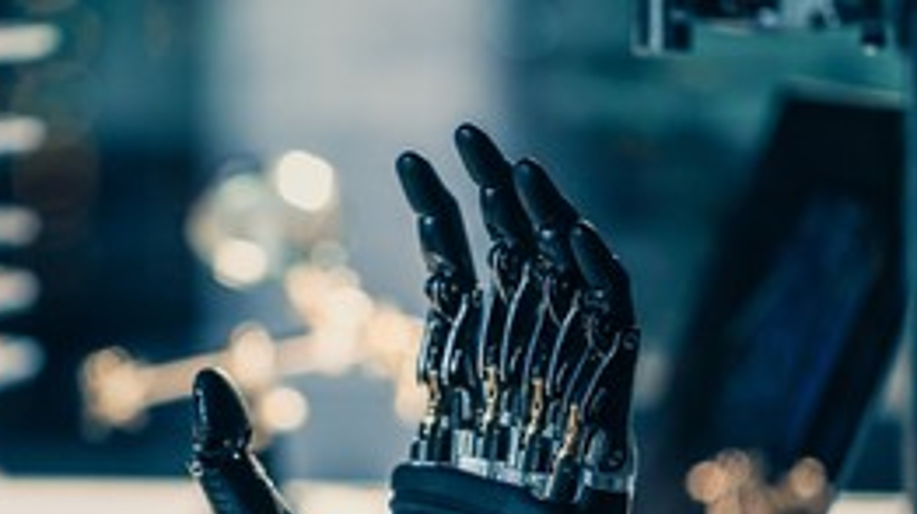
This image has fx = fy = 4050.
Determine the length of the black robotic finger seen at x=603, y=365. (in cm)
=> 7.4cm
What would you say the width of the black robotic finger seen at x=603, y=365 is? (in cm)
=> 1.7cm
Checking: how far is the laptop seen at x=698, y=435 from my camera right now? (in cm)
=> 159.0cm
Estimate the distance from the camera to the robotic prosthetic hand seen at x=467, y=505. (in cm)
=> 115.1cm
